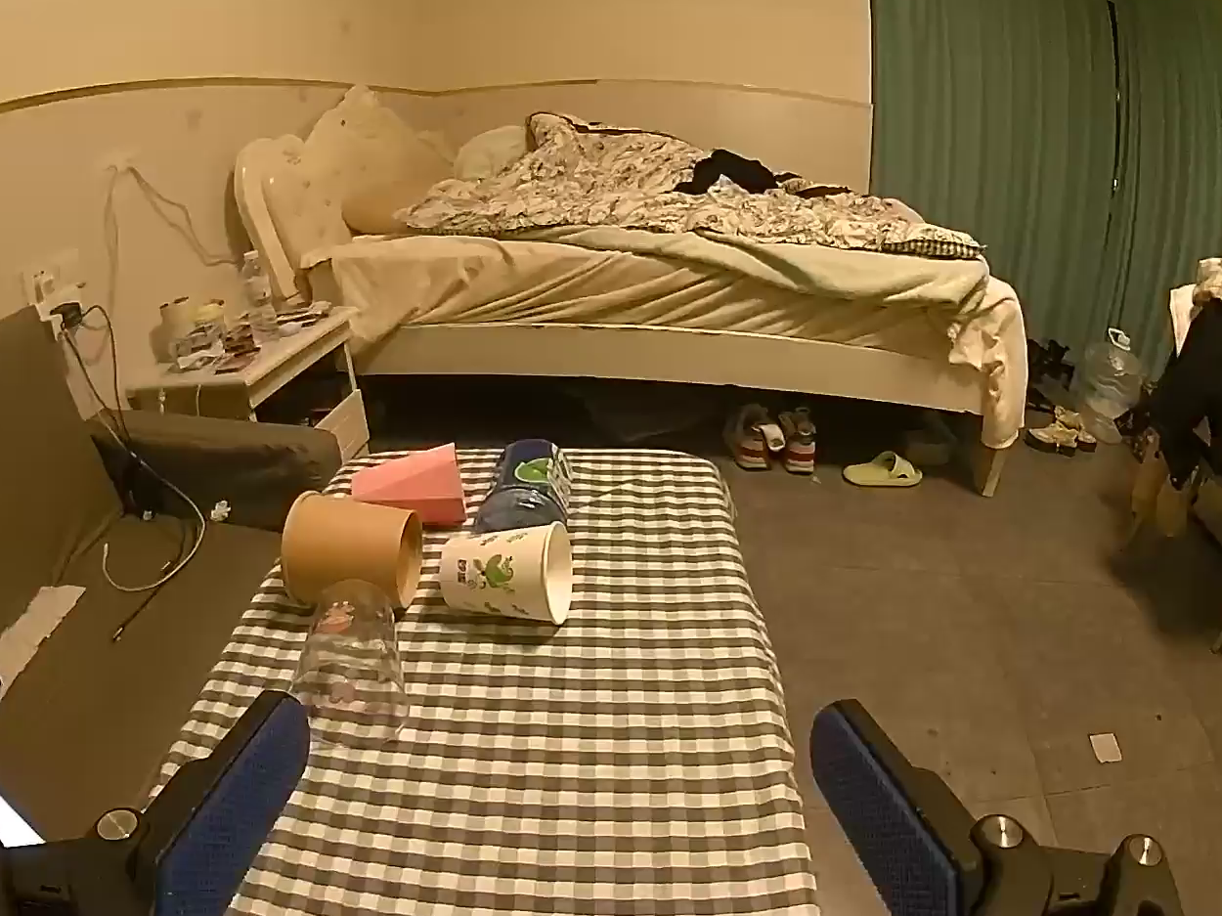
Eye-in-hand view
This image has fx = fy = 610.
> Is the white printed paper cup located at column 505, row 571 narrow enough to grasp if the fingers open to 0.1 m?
yes
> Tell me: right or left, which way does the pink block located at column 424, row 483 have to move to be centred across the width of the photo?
right
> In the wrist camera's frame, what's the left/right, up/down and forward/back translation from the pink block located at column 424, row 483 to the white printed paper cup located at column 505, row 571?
right: 0.078 m; down: 0.065 m; back: 0.103 m
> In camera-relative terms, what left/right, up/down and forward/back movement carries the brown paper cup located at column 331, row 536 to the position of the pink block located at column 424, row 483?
right: 0.044 m; up: 0.042 m; forward: 0.101 m
